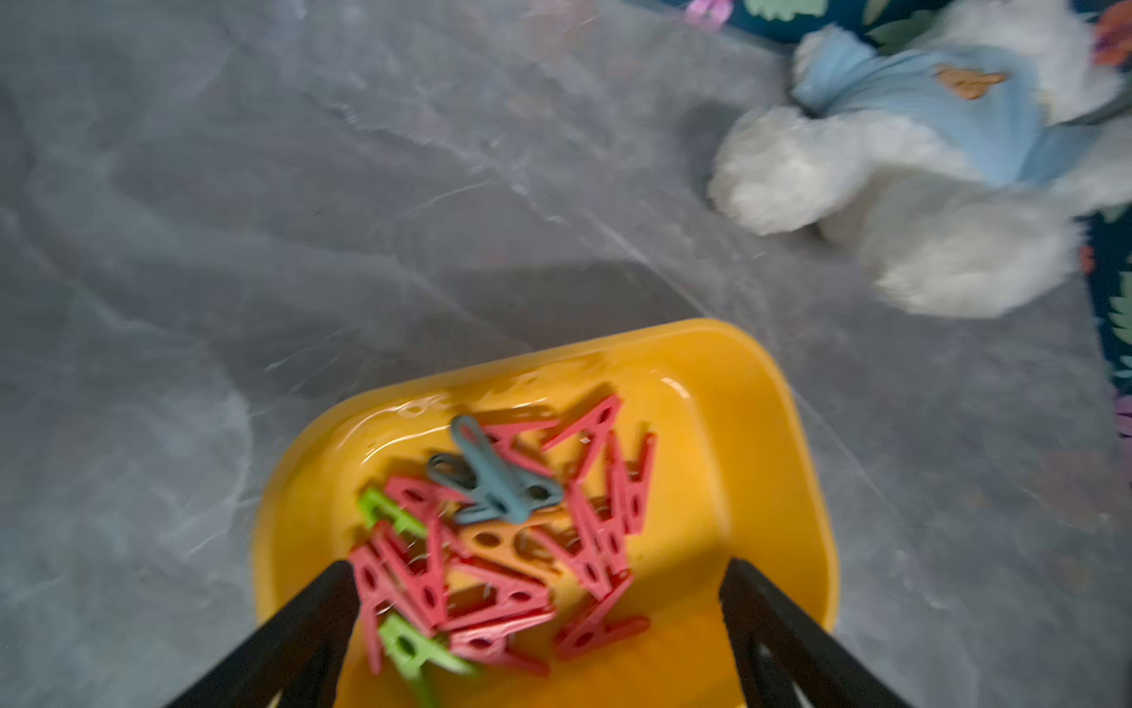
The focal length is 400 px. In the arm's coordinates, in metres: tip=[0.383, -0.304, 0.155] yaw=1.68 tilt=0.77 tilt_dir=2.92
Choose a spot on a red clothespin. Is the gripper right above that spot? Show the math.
Red clothespin: at (587, 632)
Spot straight below the gripper: (479, 518)
Error right in the image: about 0.064 m
Error up in the image: about -0.060 m
Image right, in the arm's axes = (cos(yaw), sin(yaw)) = (cos(1.68), sin(1.68)) = (-0.109, 0.994)
Image up, in the arm's axes = (-sin(yaw), cos(yaw)) = (-0.994, -0.109)
Move = error right * image right + error up * image up = 0.064 * (-0.109, 0.994) + (-0.060) * (-0.994, -0.109) = (0.053, 0.070) m
Goal = tip + move = (0.383, -0.304) + (0.053, 0.070) = (0.436, -0.234) m
Distance to move = sqrt(0.053^2 + 0.070^2) = 0.088 m
Lined up (within 0.02 m)? 0.088 >= 0.02, so no
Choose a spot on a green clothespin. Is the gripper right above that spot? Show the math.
Green clothespin: at (410, 647)
Spot straight below the gripper: (479, 518)
Error right in the image: about -0.029 m
Error up in the image: about -0.057 m
Image right, in the arm's axes = (cos(yaw), sin(yaw)) = (cos(1.68), sin(1.68)) = (-0.109, 0.994)
Image up, in the arm's axes = (-sin(yaw), cos(yaw)) = (-0.994, -0.109)
Move = error right * image right + error up * image up = -0.029 * (-0.109, 0.994) + (-0.057) * (-0.994, -0.109) = (0.060, -0.023) m
Goal = tip + move = (0.383, -0.304) + (0.060, -0.023) = (0.443, -0.327) m
Distance to move = sqrt(0.060^2 + (-0.023)^2) = 0.064 m
Lined up (within 0.02 m)? 0.064 >= 0.02, so no
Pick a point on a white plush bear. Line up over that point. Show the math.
White plush bear: at (949, 207)
Spot straight below the gripper: (479, 518)
Error right in the image: about 0.203 m
Error up in the image: about 0.136 m
Image right, in the arm's axes = (cos(yaw), sin(yaw)) = (cos(1.68), sin(1.68)) = (-0.109, 0.994)
Image up, in the arm's axes = (-sin(yaw), cos(yaw)) = (-0.994, -0.109)
Move = error right * image right + error up * image up = 0.203 * (-0.109, 0.994) + 0.136 * (-0.994, -0.109) = (-0.157, 0.187) m
Goal = tip + move = (0.383, -0.304) + (-0.157, 0.187) = (0.226, -0.117) m
Distance to move = sqrt((-0.157)^2 + 0.187^2) = 0.244 m
Already lined up (within 0.02 m)? 0.244 >= 0.02, so no
